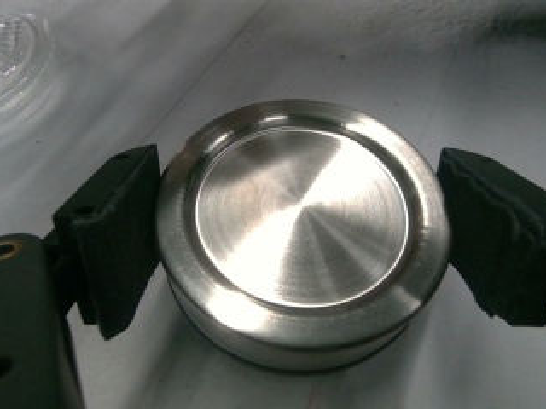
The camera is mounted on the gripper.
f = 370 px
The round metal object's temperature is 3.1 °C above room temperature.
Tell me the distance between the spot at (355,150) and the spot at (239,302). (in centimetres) Approximately 5cm.
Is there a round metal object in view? Yes, there is a round, shiny metal object in view.
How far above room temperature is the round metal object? 3.1 °C
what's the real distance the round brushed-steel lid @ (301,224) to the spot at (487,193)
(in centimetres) Approximately 4cm.
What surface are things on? A whitish-grey flat surface.
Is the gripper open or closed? The gripper is open, with its fingers on either side of the metal object.
